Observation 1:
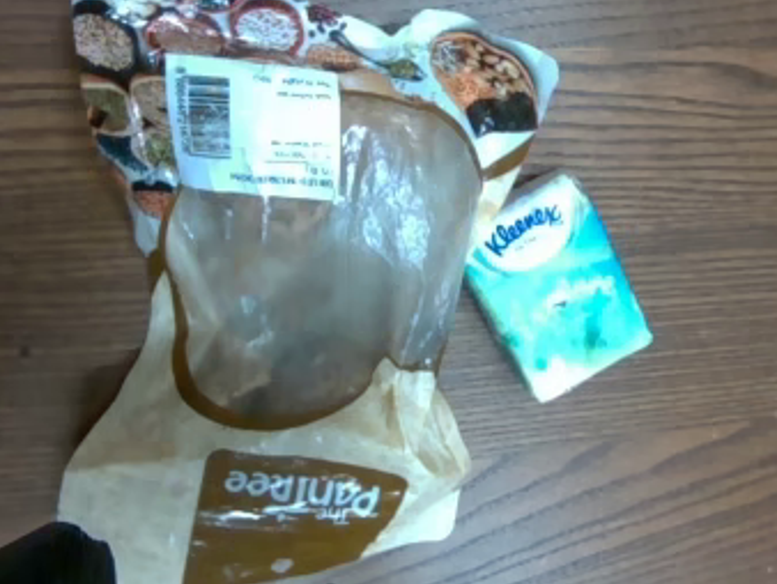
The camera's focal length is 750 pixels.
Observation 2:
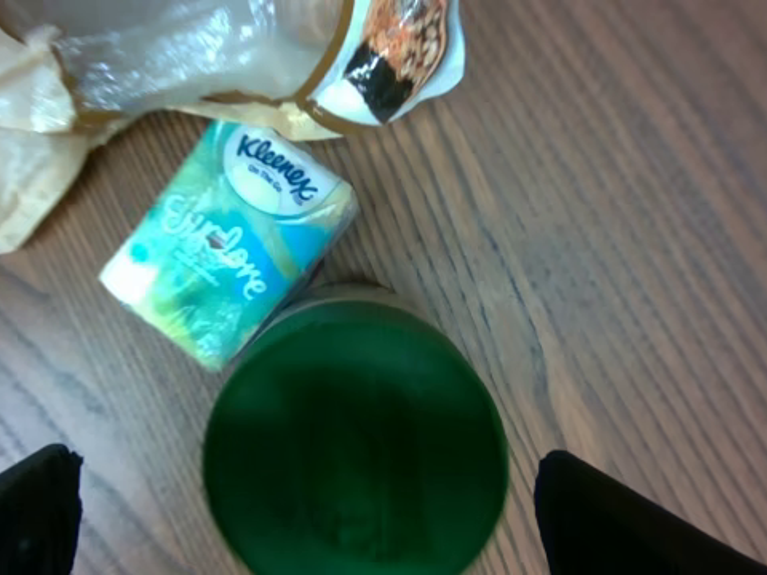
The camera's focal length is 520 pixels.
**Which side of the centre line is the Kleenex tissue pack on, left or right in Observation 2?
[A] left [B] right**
[A] left

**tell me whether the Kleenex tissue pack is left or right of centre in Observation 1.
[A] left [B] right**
[B] right

